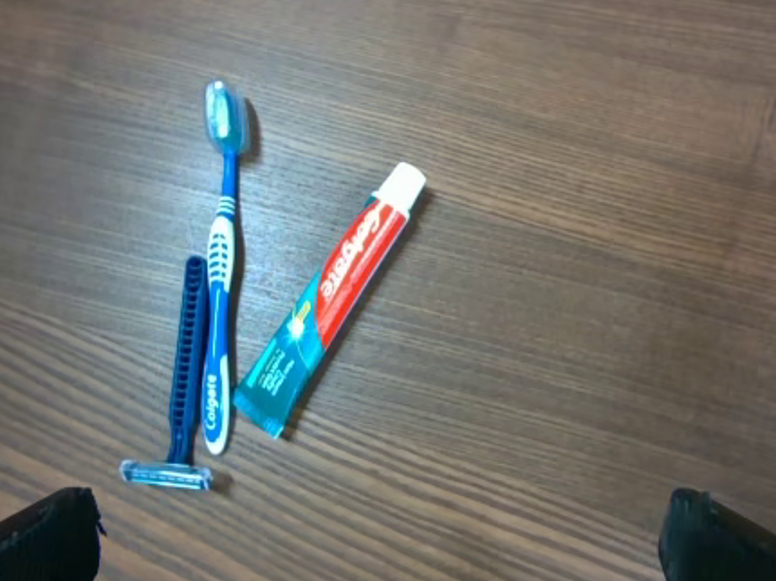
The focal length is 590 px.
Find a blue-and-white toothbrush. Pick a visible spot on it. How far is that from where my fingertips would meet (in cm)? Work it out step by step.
Where the fingertips would meet: at (377, 517), depth ≈ 9.5 cm
Blue-and-white toothbrush: at (228, 130), depth ≈ 29.7 cm
Forward = object depth − fingertip depth = 29.7 − 9.5 = 20.2 cm
Right of the fingertips ≈ -7.8 cm
Down from the fingertips ≈ -12.5 cm
Straight-line distance = √(forward² + right² + down²) = √(20.2² + (-7.8)² + (-12.5)²) = 25.0 cm
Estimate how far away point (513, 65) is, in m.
0.31
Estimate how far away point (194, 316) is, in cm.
29.5
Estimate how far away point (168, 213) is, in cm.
31.4
